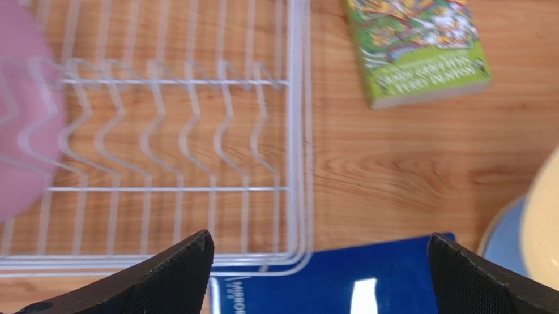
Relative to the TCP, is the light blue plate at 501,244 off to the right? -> Yes
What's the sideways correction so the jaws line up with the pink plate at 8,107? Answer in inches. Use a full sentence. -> The side offset from the fingertips to the pink plate at 8,107 works out to 10 inches left.
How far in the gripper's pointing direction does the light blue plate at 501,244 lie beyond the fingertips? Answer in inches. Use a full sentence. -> Along the gripper's pointing direction, the light blue plate at 501,244 lies ahead of the fingertips by 4 inches.
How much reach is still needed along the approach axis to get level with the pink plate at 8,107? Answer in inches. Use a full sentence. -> Along the gripper's pointing direction, the pink plate at 8,107 lies ahead of the fingertips by 7 inches.
